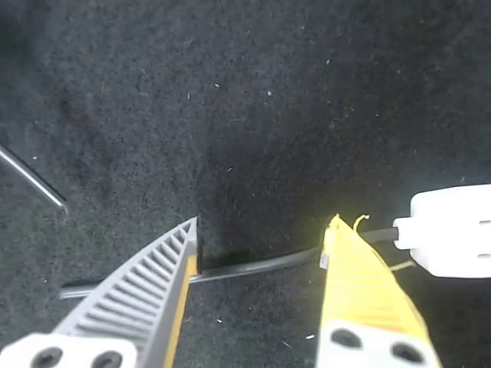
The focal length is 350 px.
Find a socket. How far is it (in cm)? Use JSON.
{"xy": [453, 229], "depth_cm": 12.2}
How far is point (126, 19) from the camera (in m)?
0.13
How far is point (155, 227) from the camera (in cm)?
13.8
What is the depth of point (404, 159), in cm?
13.5
